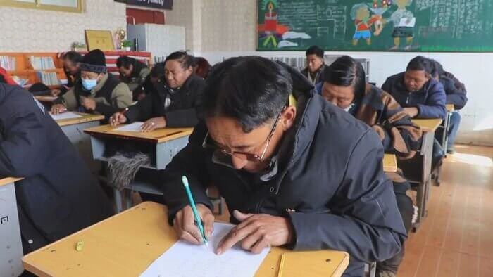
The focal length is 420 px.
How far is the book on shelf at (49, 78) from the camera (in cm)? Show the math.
Endpoints: (37, 76), (57, 76)
Actual size ≈ 26.7 cm
Apparent size = 57 - 37 = 20 px
Depth = focal length · actual size / apparent size = 420 · 26.7 / 20 = 560.7 cm
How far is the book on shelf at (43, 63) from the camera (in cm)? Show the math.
Endpoints: (30, 62), (54, 62)
Actual size ≈ 31.8 cm
Apparent size = 54 - 30 = 24 px
Depth = focal length · actual size / apparent size = 420 · 31.8 / 24 = 556.5 cm
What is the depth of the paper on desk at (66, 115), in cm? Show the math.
Endpoints: (52, 118), (80, 114)
Actual size ≈ 21.4 cm
Apparent size = √((80 - 52)² + (118 - 114)²) = 28 px
Depth = focal length · actual size / apparent size = 420 · 21.4 / 28 = 321.0 cm
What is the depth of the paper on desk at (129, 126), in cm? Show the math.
Endpoints: (115, 128), (141, 128)
Actual size ≈ 17.1 cm
Apparent size = 141 - 115 = 26 px
Depth = focal length · actual size / apparent size = 420 · 17.1 / 26 = 276.2 cm
